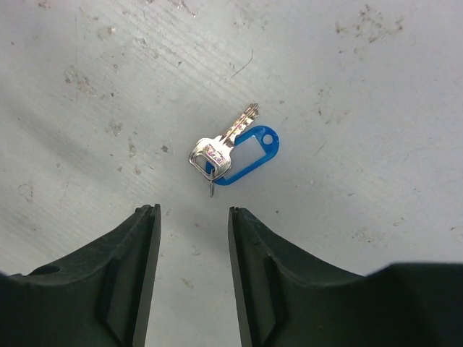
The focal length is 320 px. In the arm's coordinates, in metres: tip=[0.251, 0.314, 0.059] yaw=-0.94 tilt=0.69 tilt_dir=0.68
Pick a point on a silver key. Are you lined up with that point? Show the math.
Silver key: pixel (213, 148)
Spot straight below the gripper: (197, 187)
Error right in the picture ≈ 0.010 m
Error up in the picture ≈ 0.025 m
Picture right, in the arm's axes = (cos(yaw), sin(yaw)) = (cos(-0.94), sin(-0.94)) = (0.590, -0.808)
Picture up, in the arm's axes = (-sin(yaw), cos(yaw)) = (0.808, 0.590)
Move = error right · picture right + error up · picture up = 0.010 · (0.590, -0.808) + 0.025 · (0.808, 0.590) = (0.026, 0.007) m
New position = tip + move = (0.251, 0.314) + (0.026, 0.007) = (0.277, 0.321) m
Distance to move = √(0.026² + 0.007²) = 0.027 m
Lined up (within 0.02 m)? 0.027 ≥ 0.02, so no
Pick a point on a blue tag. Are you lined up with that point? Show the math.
Blue tag: pixel (258, 131)
Spot straight below the gripper: (197, 187)
Error right in the picture ≈ 0.038 m
Error up in the picture ≈ 0.034 m
Picture right, in the arm's axes = (cos(yaw), sin(yaw)) = (cos(-0.94), sin(-0.94)) = (0.590, -0.808)
Picture up, in the arm's axes = (-sin(yaw), cos(yaw)) = (0.808, 0.590)
Move = error right · picture right + error up · picture up = 0.038 · (0.590, -0.808) + 0.034 · (0.808, 0.590) = (0.050, -0.011) m
New position = tip + move = (0.251, 0.314) + (0.050, -0.011) = (0.301, 0.303) m
Distance to move = √(0.050² + (-0.011)²) = 0.051 m
Lined up (within 0.02 m)? 0.051 ≥ 0.02, so no
